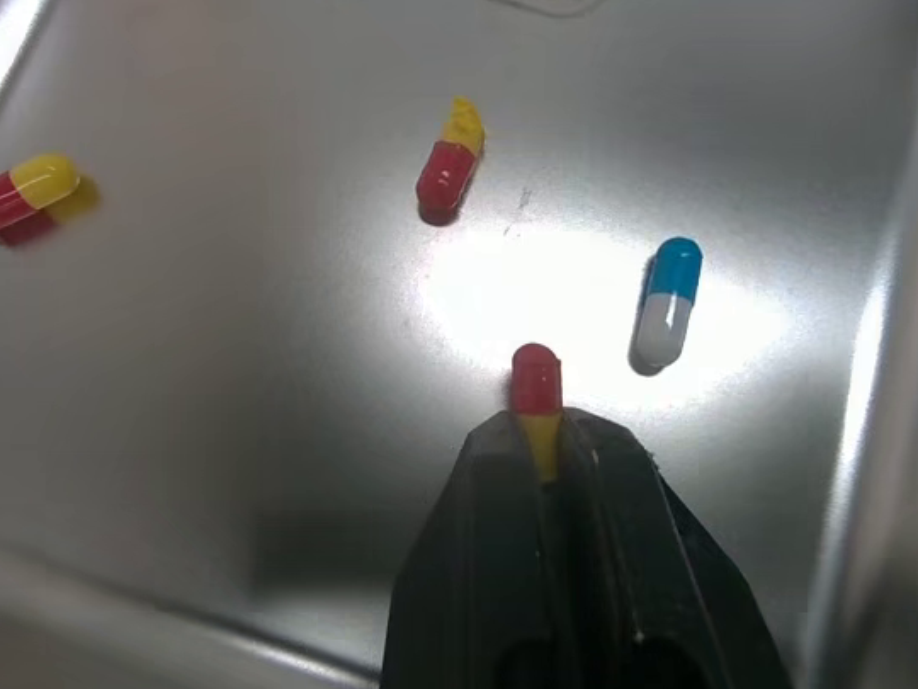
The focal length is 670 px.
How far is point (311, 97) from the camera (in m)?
0.12
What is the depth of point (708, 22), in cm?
12.4
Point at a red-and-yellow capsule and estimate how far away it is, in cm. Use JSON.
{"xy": [45, 179], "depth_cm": 10.8}
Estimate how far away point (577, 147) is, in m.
0.12
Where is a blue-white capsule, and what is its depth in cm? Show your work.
Pixel: (675, 269)
Endpoints: (653, 366), (683, 239)
Apparent span = √((683 - 653)² + (366 - 239)²) = 130 px
True span ≈ 2.1 cm
Distance from the camera = focal length × true span / apparent span = 670 × 2.1 / 130 = 10.8 cm
